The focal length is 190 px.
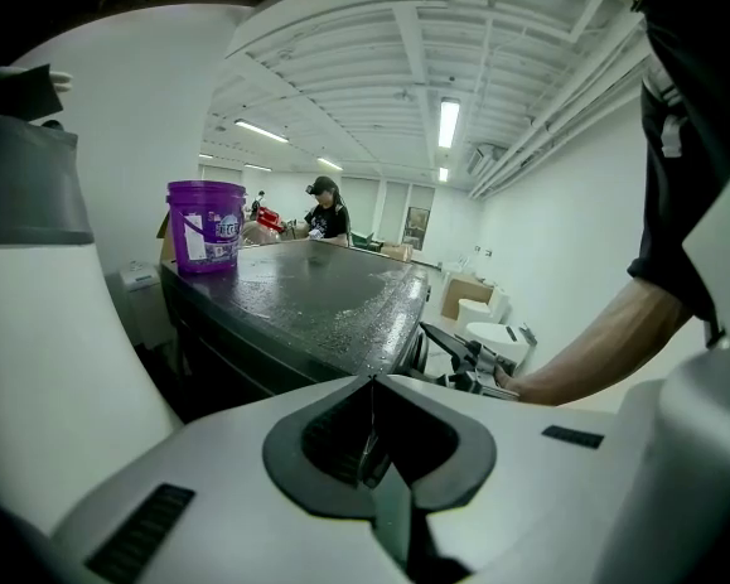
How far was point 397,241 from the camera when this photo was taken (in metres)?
4.616

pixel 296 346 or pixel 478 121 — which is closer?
pixel 296 346

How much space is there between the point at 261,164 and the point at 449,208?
4.939m

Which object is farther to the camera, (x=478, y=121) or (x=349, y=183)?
(x=349, y=183)

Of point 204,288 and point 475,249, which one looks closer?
point 204,288

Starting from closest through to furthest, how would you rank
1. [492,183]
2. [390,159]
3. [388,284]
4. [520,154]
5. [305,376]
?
[305,376] → [388,284] → [520,154] → [492,183] → [390,159]

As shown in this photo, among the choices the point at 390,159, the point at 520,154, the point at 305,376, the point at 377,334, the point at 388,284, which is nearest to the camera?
the point at 305,376

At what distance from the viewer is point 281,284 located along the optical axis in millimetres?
329

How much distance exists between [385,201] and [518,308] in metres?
3.828

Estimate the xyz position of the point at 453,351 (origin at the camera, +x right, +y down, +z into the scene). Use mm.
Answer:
(143, 97, 287)

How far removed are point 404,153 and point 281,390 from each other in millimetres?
4654

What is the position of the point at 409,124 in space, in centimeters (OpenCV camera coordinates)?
(66.1, -257.1, 229.3)

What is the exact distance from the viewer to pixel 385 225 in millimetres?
4590

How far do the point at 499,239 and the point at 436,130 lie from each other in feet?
7.129

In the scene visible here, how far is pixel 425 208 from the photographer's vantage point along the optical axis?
4365 mm

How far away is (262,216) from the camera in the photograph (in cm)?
73.5

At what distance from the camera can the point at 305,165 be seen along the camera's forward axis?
4128 millimetres

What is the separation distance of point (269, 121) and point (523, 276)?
475.8 centimetres

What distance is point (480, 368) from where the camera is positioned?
0.823ft

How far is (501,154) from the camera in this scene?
87.66 inches

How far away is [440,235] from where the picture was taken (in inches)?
174.19

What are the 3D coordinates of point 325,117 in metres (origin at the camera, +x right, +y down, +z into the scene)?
(-0.661, -2.838, 2.420)

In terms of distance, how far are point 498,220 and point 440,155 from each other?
1705 millimetres
